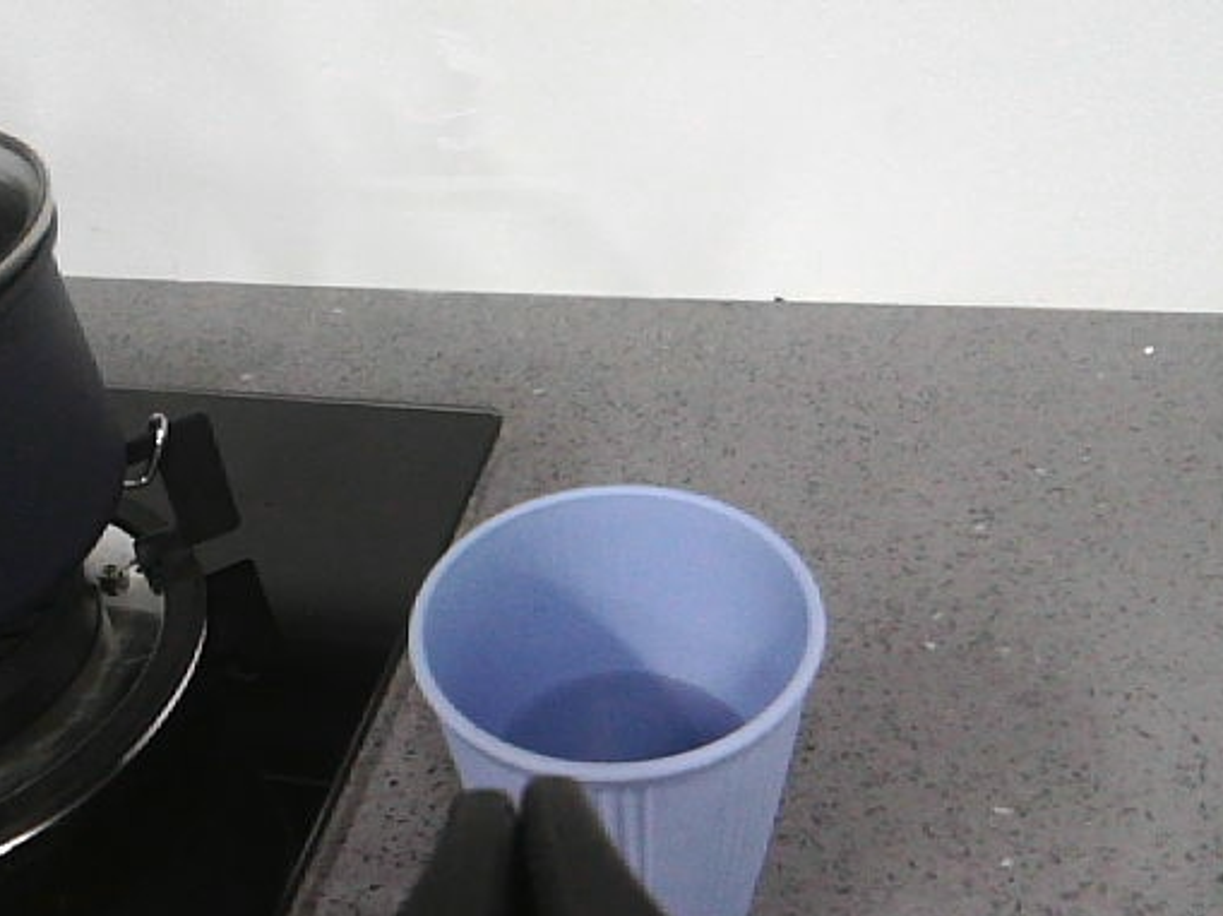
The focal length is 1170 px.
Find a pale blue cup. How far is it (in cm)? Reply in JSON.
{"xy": [618, 638], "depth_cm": 28.6}
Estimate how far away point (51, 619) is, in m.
0.356
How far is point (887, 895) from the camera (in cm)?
29.9
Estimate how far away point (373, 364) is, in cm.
51.0
